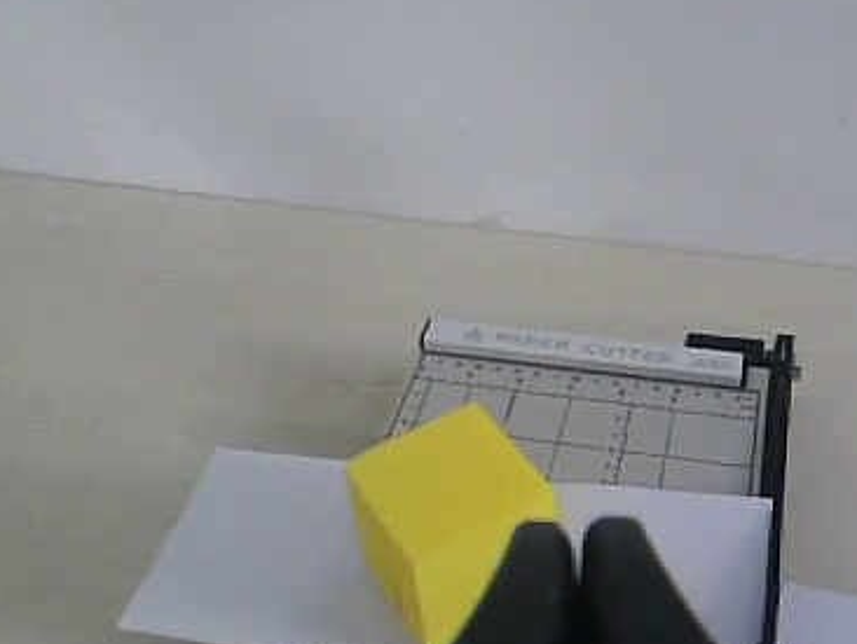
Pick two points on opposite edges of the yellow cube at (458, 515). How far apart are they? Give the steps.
True size ≈ 7.7 cm
Edge pixels: (376, 571), (532, 465)
Apparent size = √((532 − 376)² + (571 − 465)²) = 189 px
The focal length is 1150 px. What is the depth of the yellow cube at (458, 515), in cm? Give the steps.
Depth = focal length × true size ÷ apparent size = 1150 × 7.7 ÷ 189 = 46.9 cm
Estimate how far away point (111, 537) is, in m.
0.55
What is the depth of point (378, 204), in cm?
75.1
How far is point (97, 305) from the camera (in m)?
0.69
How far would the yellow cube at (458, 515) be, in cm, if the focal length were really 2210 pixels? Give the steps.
Depth = focal length × true size ÷ apparent size = 2210 × 7.7 ÷ 189 = 90.0 cm
